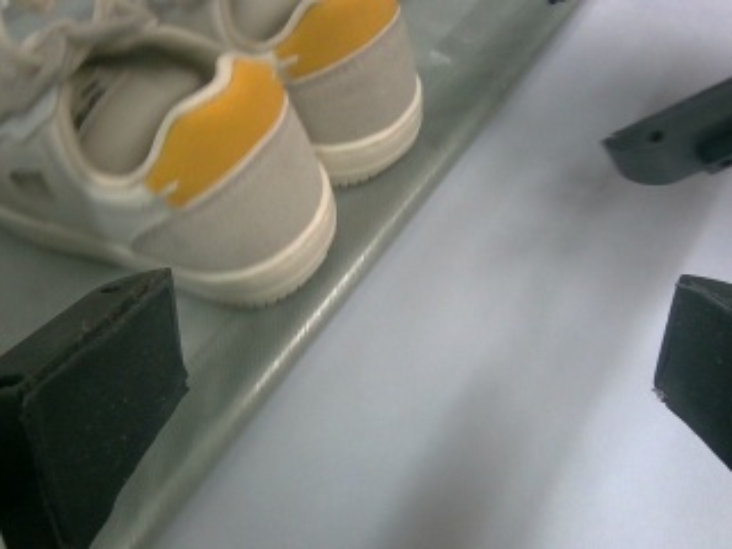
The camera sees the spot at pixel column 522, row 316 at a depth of 17 centimetres.
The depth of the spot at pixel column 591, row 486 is 14 centimetres.
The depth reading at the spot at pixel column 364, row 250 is 18 centimetres.
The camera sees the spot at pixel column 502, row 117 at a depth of 21 centimetres.
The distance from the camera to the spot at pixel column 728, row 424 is 8 centimetres.
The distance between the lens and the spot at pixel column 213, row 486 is 15 centimetres.
